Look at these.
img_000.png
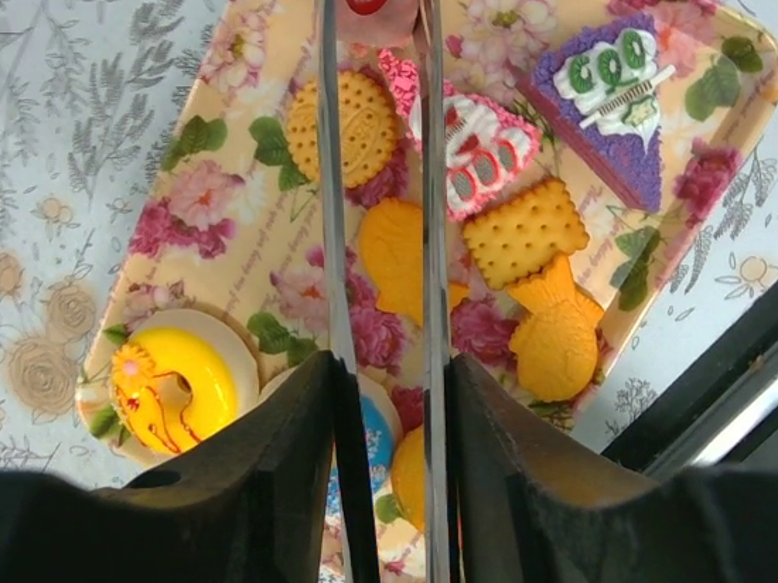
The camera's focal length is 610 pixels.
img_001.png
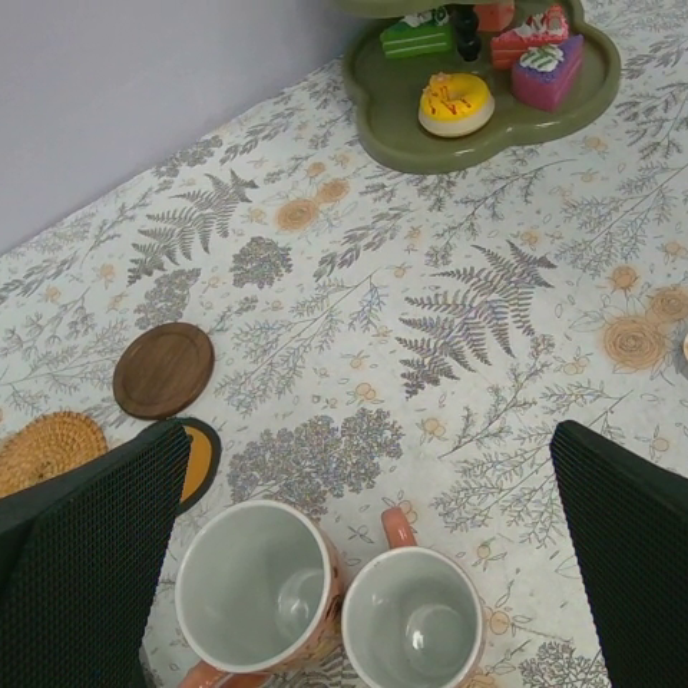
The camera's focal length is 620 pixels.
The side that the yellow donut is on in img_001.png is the right.
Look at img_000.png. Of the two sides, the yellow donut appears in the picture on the left.
